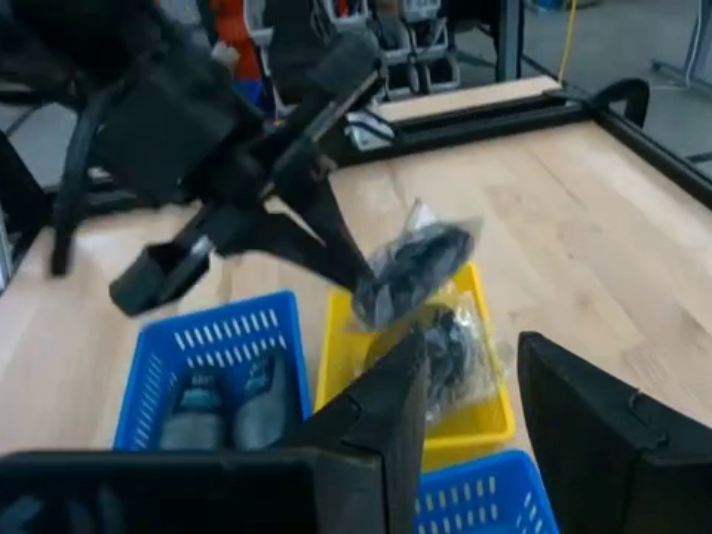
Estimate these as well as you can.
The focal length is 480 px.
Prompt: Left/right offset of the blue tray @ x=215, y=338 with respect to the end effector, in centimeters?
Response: Left by 16.9 cm.

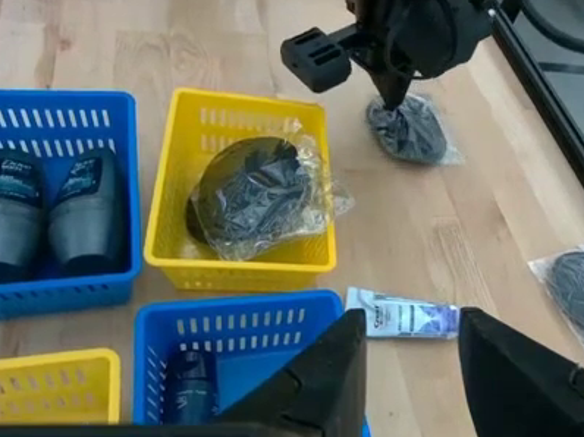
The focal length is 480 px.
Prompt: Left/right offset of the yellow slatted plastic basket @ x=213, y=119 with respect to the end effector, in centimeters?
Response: Left by 12.7 cm.

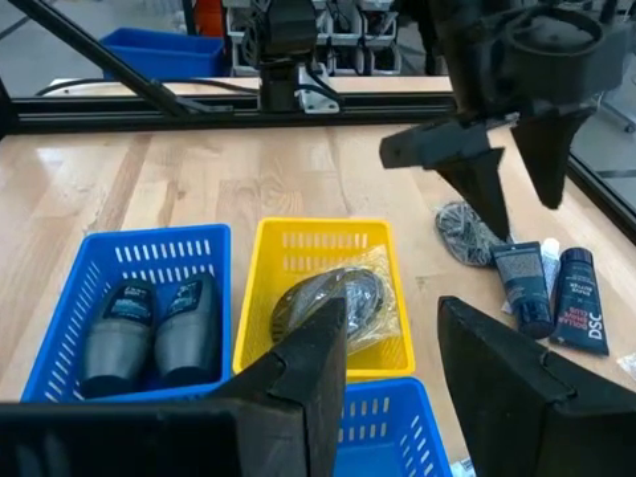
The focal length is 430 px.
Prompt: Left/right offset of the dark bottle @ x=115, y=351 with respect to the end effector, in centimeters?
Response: Left by 16.2 cm.

